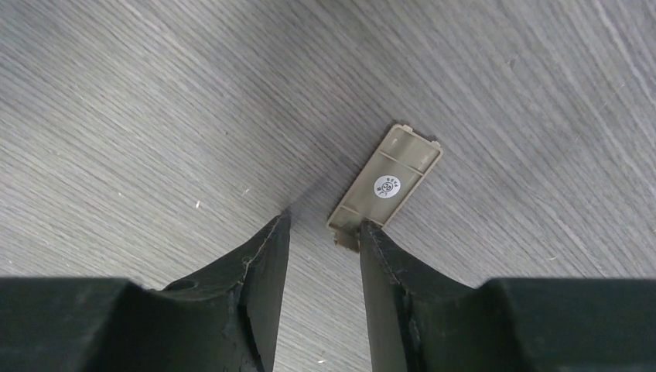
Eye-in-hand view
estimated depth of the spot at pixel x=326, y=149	13.4 cm
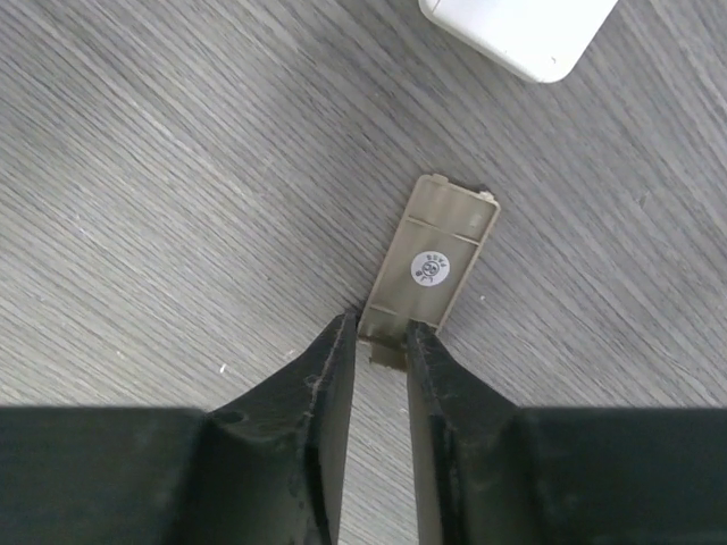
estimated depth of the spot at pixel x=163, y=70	12.2 cm
